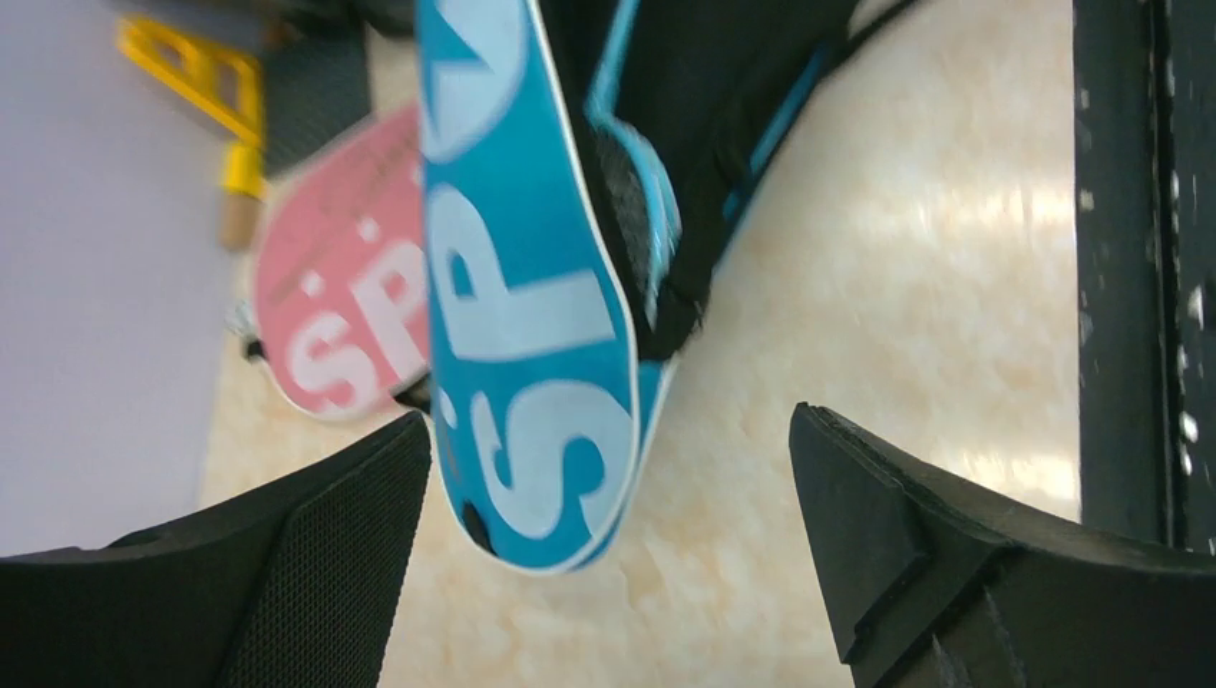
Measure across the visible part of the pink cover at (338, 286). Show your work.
Physical size ≈ 24.4 cm
Edges: (331, 146), (346, 418)
Size in pixels = √((346 - 331)² + (418 - 146)²) = 272 px
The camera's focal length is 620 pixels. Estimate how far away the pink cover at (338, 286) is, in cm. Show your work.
Depth = focal length · physical size / size in pixels = 620 · 24.4 / 272 = 55.6 cm
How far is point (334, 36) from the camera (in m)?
0.581
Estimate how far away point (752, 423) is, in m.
0.396
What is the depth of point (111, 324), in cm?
52.4
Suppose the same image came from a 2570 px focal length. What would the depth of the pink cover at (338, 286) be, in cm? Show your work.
Depth = focal length · physical size / size in pixels = 2570 · 24.4 / 272 = 230.5 cm
